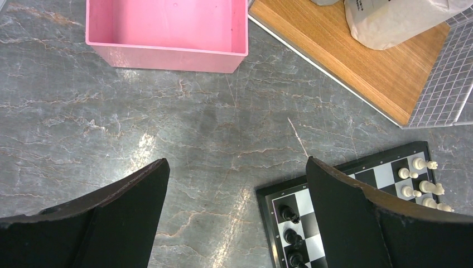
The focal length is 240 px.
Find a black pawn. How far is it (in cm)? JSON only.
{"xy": [286, 211], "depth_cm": 30.9}
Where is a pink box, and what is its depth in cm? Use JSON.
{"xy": [168, 34], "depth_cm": 29.9}
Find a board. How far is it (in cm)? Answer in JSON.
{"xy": [373, 170], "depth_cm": 34.7}
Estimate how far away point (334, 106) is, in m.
0.35
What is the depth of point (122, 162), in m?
0.28
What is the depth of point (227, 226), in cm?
31.1
